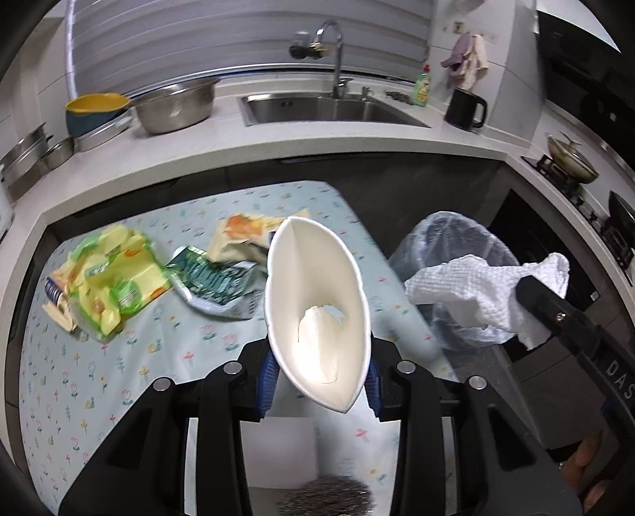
<question>At what distance from the camera does the yellow-green wrapper @ column 115, row 278 appear? Give it in millimetres. Reply in plain English.</question>
<answer>The yellow-green wrapper @ column 115, row 278 sits about 232 millimeters away.</answer>
<question>The bin @ column 457, row 238 is further than the green-silver wrapper @ column 210, row 278 by how much? Give it in millimetres. Reply in plain English.</question>
<answer>178 millimeters more distance.</answer>
<question>If you measured from the camera, how much farther would the sink @ column 330, row 107 be than pixel column 134, row 387? Give it in millimetres. Reply in plain English.</question>
<answer>The gap is 663 millimeters.</answer>
<question>What's farther from the viewpoint: the black kettle @ column 464, row 109 or pixel column 220, row 247? Reply in plain English.</question>
<answer>The black kettle @ column 464, row 109 is the more distant one.</answer>
<question>I need to know: is pixel column 442, row 235 nearer the camera than the paper cup @ column 318, row 302 is?</question>
<answer>No</answer>
